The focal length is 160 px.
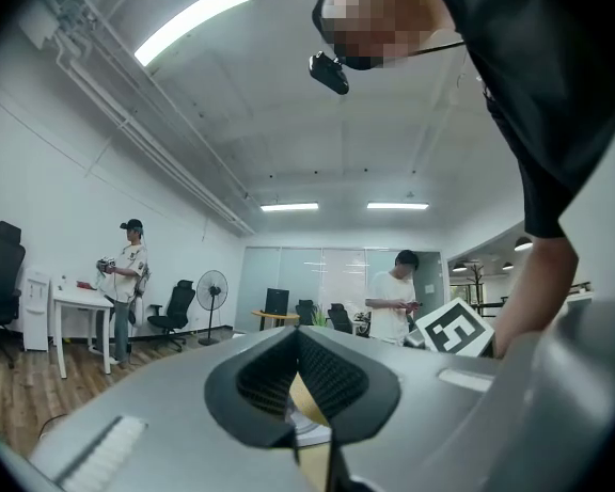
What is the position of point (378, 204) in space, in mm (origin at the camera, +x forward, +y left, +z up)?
(3805, -1778, 1048)

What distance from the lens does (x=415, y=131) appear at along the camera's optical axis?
231.8 cm

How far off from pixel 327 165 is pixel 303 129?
1050 mm

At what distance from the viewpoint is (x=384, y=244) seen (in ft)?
13.332

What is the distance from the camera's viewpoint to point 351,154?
3100mm

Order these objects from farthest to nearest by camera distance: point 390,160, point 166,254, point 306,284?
point 306,284
point 390,160
point 166,254

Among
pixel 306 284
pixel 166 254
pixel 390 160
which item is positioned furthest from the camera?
pixel 306 284

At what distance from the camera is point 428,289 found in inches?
157.60

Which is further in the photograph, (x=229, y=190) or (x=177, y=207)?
(x=229, y=190)

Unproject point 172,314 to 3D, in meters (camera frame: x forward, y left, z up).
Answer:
(2.314, 2.533, -1.280)

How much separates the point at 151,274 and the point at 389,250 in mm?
5216

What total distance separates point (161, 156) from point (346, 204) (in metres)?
4.349

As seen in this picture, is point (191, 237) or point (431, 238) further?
point (431, 238)

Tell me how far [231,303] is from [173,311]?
186.5 centimetres

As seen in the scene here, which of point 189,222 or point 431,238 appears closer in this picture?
point 189,222

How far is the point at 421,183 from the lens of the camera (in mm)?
3545

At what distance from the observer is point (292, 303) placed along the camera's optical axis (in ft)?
13.213

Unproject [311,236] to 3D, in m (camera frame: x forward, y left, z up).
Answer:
(4.448, -0.104, 0.269)

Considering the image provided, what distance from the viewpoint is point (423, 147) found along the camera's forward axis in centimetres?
259.9

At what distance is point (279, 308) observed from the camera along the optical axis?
324.1cm

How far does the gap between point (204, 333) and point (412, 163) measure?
613.6cm

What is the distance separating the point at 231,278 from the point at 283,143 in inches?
143.55

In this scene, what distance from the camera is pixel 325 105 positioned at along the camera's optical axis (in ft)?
7.027
